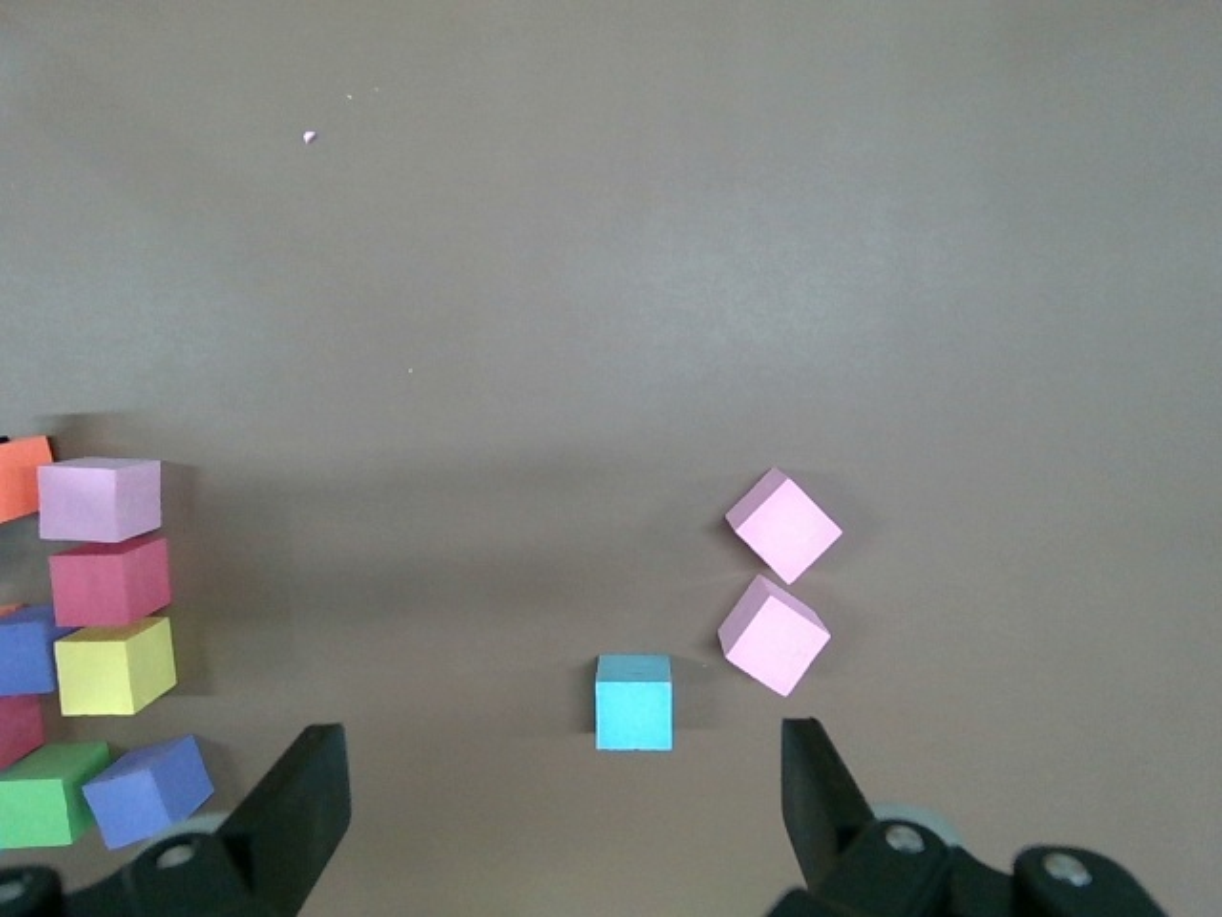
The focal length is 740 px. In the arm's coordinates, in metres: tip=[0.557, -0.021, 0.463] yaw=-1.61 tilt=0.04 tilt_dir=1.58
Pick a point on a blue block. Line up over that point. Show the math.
Blue block: pixel (634, 692)
Where the gripper would land: (621, 467)
Offset right in the image ≈ 0.010 m
Offset up in the image ≈ -0.176 m
Image right, in the arm's axes = (cos(yaw), sin(yaw)) = (cos(-1.61), sin(-1.61)) = (-0.039, -0.999)
Image up, in the arm's axes = (-sin(yaw), cos(yaw)) = (0.999, -0.039)
Move = offset right × image right + offset up × image up = 0.010 × (-0.039, -0.999) + (-0.176) × (0.999, -0.039) = (-0.176, -0.003) m
New position = tip + move = (0.557, -0.021) + (-0.176, -0.003) = (0.381, -0.024) m
Length of the move = √((-0.176)² + (-0.003)²) = 0.176 m
Already lined up (within 0.02 m)? 0.176 ≥ 0.02, so no
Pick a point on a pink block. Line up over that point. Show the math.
Pink block: pixel (778, 520)
Where the gripper would land: (621, 467)
Offset right in the image ≈ 0.121 m
Offset up in the image ≈ -0.035 m
Image right, in the arm's axes = (cos(yaw), sin(yaw)) = (cos(-1.61), sin(-1.61)) = (-0.039, -0.999)
Image up, in the arm's axes = (-sin(yaw), cos(yaw)) = (0.999, -0.039)
Move = offset right × image right + offset up × image up = 0.121 × (-0.039, -0.999) + (-0.035) × (0.999, -0.039) = (-0.040, -0.120) m
New position = tip + move = (0.557, -0.021) + (-0.040, -0.120) = (0.517, -0.141) m
Length of the move = √((-0.040)² + (-0.120)²) = 0.126 m
Already lined up (within 0.02 m)? 0.126 ≥ 0.02, so no
